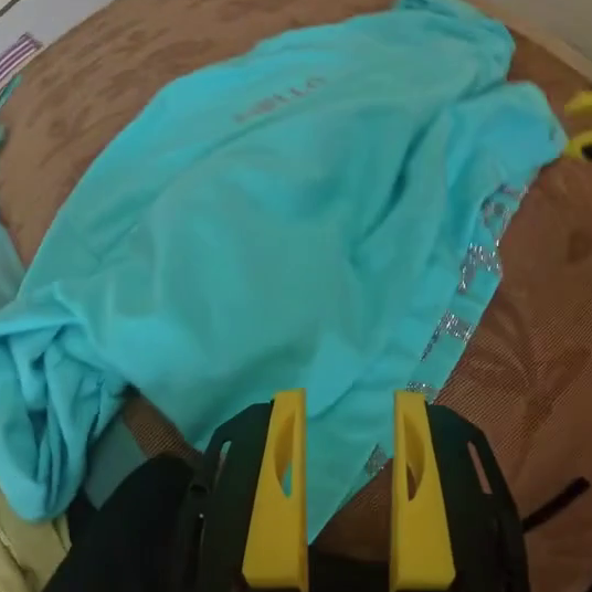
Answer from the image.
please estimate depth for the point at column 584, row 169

0.274 metres

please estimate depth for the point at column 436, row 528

0.053 metres

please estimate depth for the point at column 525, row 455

0.172 metres

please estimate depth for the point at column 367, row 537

0.165 metres

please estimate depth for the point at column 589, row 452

0.159 metres

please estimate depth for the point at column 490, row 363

0.205 metres

